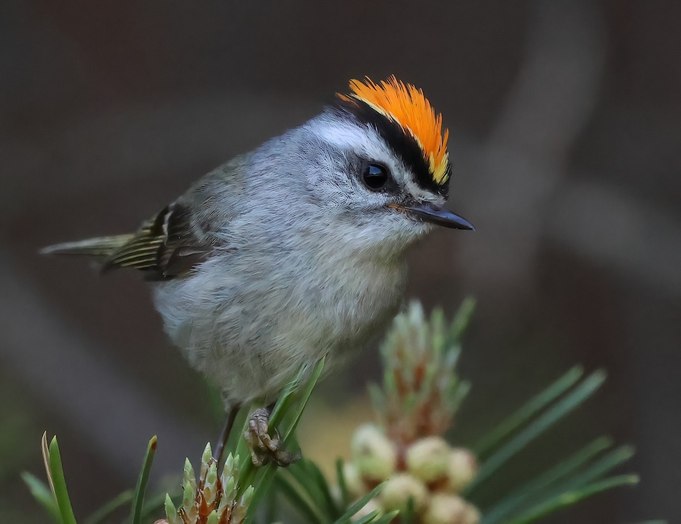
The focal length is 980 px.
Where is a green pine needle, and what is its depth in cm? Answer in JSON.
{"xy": [538, 426], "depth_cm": 11.8}
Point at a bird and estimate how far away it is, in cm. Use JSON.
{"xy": [293, 248], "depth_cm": 14.0}
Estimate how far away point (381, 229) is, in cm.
14.1
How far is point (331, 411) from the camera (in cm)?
17.1
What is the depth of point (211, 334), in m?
0.141
